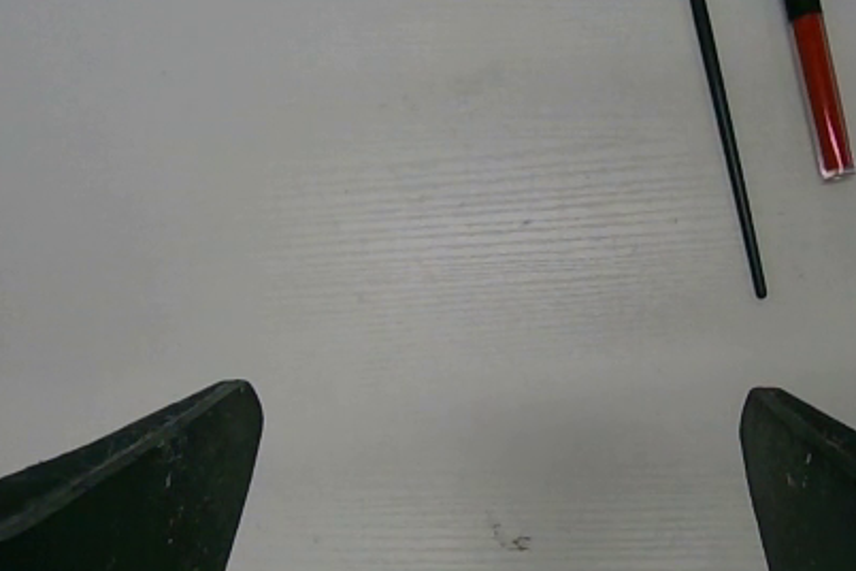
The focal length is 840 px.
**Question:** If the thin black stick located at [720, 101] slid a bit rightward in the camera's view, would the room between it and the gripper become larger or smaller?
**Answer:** larger

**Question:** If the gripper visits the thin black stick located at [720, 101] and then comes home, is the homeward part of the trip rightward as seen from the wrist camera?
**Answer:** no

